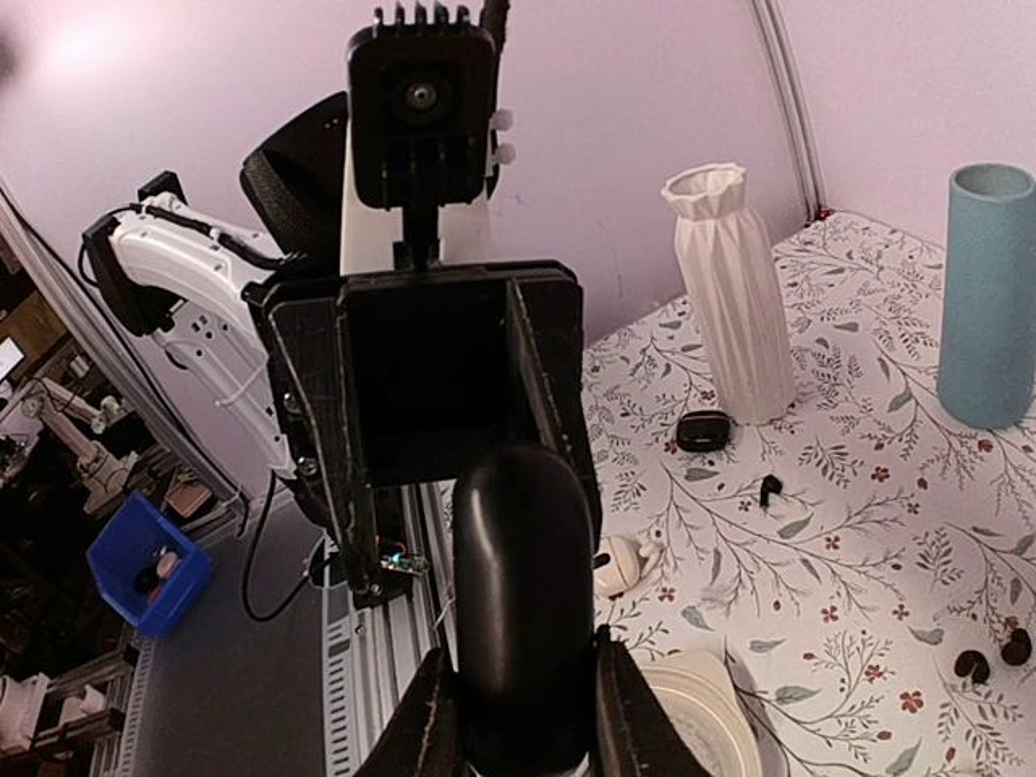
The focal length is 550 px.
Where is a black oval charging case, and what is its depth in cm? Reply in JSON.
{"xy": [703, 433], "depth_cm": 50.2}
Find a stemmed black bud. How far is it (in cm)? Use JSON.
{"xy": [771, 486], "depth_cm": 43.8}
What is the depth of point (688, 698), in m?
0.326
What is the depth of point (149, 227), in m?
0.328
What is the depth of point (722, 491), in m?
0.466
